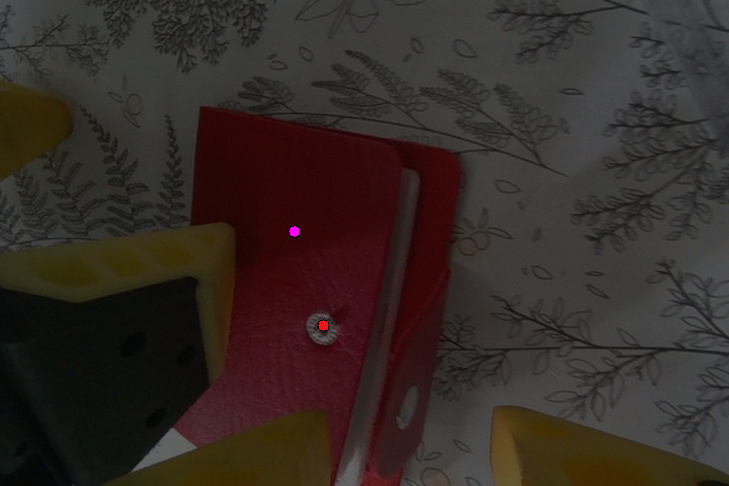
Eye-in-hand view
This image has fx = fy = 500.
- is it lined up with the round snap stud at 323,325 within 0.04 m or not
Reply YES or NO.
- YES.
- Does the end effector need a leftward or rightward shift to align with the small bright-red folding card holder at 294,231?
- Left.
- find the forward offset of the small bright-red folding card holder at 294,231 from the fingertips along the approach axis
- Roughly 0.057 m.
